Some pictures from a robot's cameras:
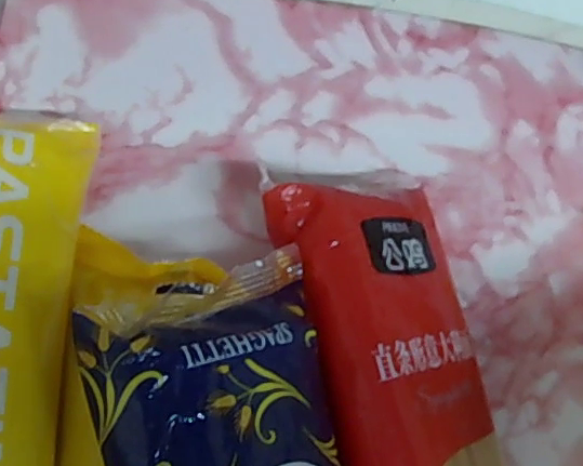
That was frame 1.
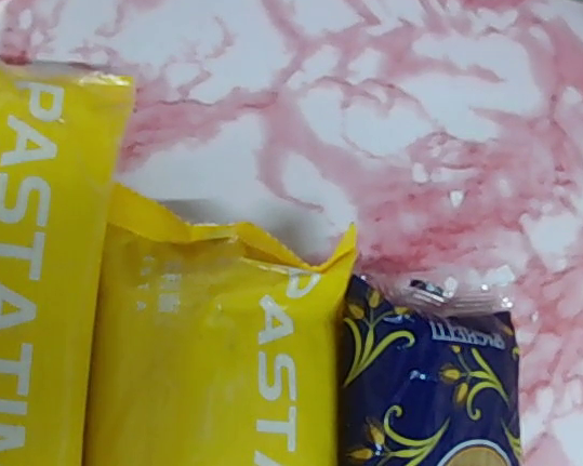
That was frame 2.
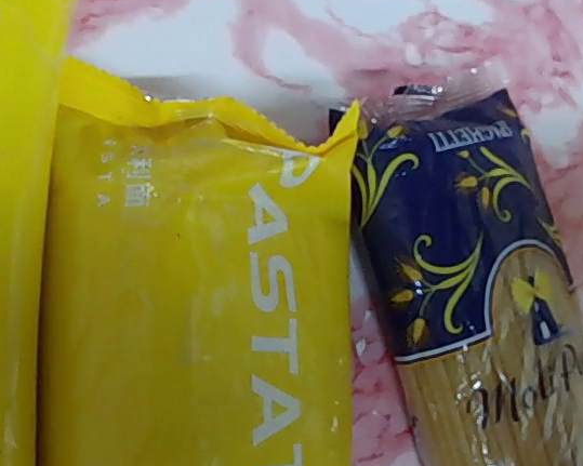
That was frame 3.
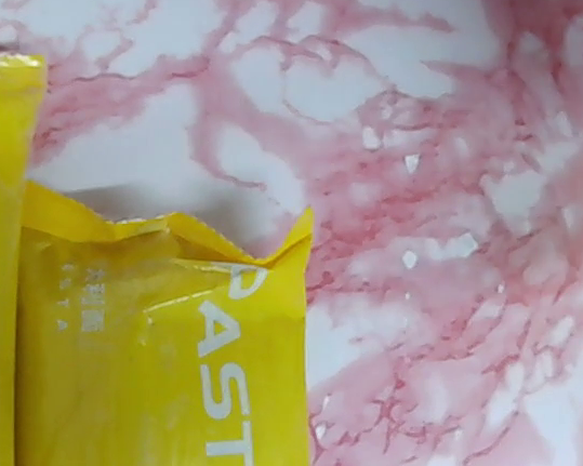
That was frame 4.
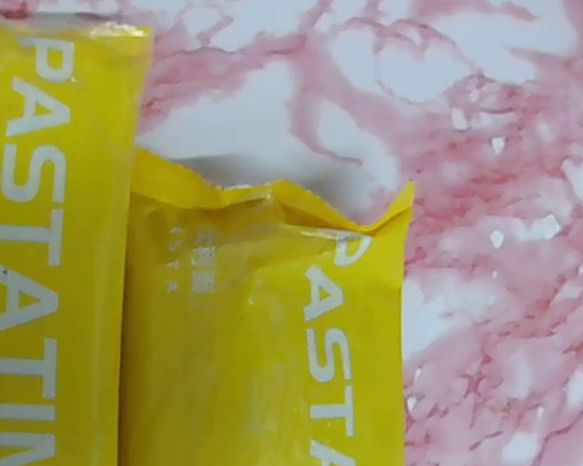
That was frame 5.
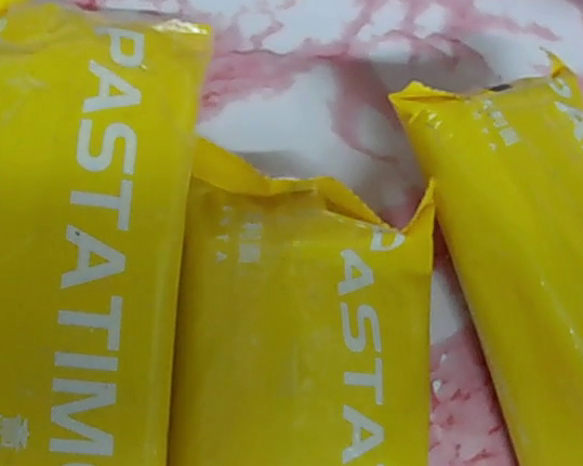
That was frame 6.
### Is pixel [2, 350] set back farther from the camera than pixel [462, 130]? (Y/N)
N

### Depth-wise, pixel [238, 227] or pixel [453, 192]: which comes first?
Pixel [238, 227]

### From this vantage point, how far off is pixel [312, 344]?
7.5 in

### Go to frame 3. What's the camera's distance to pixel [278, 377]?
6.5 in

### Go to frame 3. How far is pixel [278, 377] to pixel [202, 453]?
1.0 in

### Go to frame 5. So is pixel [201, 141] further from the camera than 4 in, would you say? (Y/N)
Y

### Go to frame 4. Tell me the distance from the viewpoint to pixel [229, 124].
9.1 in

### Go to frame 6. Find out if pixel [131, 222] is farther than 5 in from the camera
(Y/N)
Y

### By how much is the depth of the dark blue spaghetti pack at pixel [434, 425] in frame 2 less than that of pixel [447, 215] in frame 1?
4.3 in

